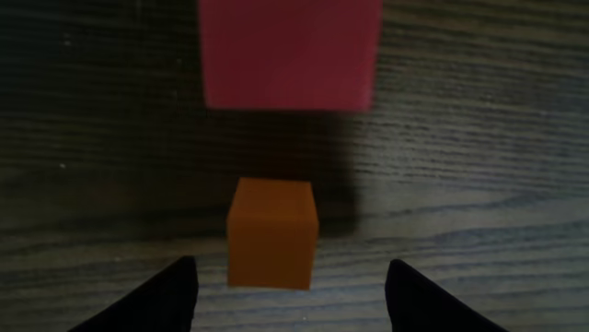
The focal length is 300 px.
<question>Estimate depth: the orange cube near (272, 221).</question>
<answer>8.3 centimeters</answer>
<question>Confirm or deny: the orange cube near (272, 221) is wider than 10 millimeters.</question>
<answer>Yes</answer>
